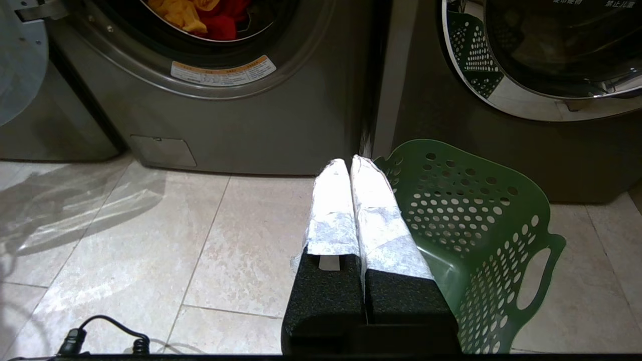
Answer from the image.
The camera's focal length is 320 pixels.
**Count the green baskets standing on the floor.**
There is one green basket on the floor.

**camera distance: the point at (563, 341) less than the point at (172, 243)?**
Yes.

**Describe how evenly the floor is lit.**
The floor is lit unevenly, with bright patches in the middle and a shadow on the left.

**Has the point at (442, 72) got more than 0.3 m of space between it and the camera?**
Yes.

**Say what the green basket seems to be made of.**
It seems to be made of plastic.

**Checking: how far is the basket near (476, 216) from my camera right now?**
0.674 m.

